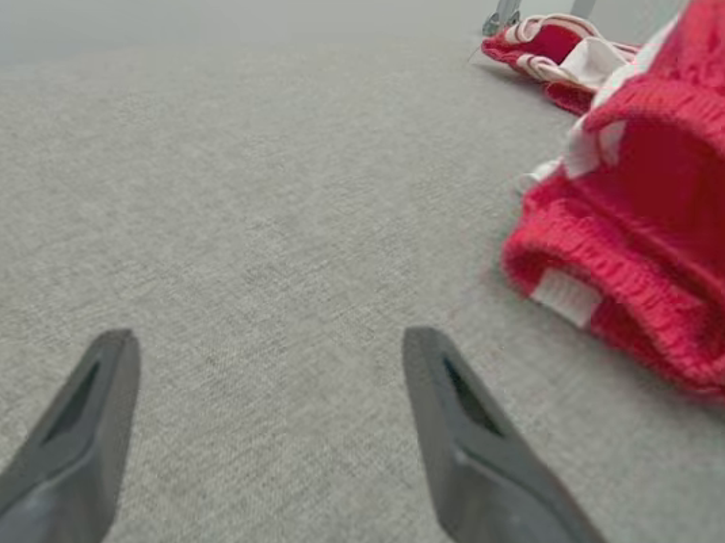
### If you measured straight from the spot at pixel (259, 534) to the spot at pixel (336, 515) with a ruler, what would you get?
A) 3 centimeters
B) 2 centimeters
B

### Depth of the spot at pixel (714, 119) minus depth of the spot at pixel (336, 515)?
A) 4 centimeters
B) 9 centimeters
A

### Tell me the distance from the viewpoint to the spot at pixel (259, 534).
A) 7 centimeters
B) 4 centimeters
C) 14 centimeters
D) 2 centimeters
C

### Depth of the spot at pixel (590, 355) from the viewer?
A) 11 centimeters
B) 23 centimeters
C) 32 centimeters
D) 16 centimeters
B

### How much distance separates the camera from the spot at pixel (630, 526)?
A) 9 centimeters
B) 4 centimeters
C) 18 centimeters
C

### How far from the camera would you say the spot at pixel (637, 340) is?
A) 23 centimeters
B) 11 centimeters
A

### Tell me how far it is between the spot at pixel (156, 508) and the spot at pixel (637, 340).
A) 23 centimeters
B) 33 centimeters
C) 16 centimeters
C

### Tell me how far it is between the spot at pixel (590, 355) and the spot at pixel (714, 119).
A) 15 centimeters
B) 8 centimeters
B

